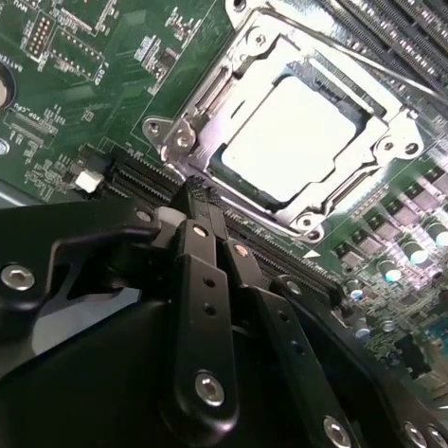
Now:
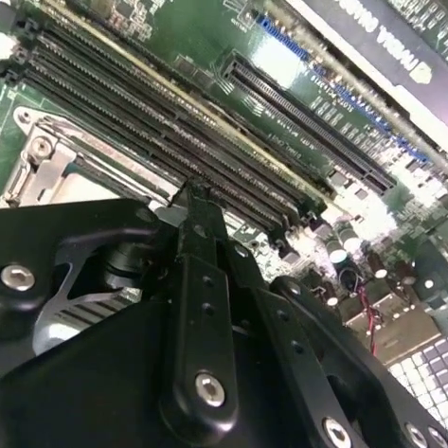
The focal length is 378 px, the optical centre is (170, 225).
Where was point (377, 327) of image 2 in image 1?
out of view
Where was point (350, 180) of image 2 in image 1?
out of view
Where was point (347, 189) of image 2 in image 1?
out of view
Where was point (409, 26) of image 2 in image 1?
out of view
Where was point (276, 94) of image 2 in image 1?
out of view
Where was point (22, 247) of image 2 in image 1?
on the gripper
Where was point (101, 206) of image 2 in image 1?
on the gripper
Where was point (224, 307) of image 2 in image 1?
on the gripper
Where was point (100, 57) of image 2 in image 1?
out of view
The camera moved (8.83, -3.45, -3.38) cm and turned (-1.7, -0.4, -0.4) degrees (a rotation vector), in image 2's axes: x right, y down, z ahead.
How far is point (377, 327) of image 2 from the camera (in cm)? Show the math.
In image 1: out of view, so can't triangulate
Depth ≈ 20.3 cm
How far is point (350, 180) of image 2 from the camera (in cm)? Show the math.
In image 1: out of view, so can't triangulate
Depth ≈ 17.0 cm
